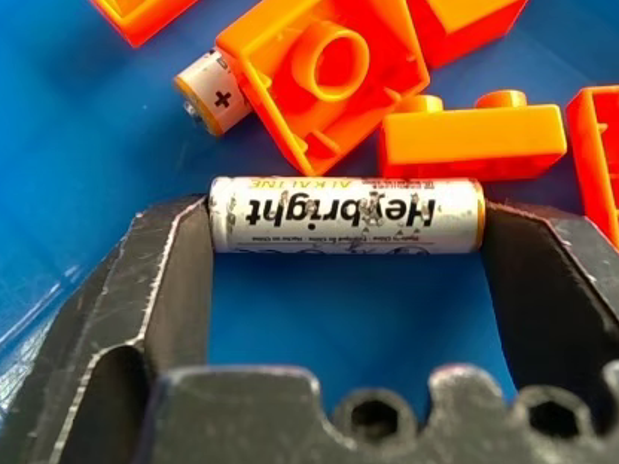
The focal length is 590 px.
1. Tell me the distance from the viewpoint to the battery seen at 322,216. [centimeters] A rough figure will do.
That's 10 cm.
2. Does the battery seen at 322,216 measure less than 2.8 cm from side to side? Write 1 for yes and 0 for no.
1
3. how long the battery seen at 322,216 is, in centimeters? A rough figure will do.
I'd say 5 cm.
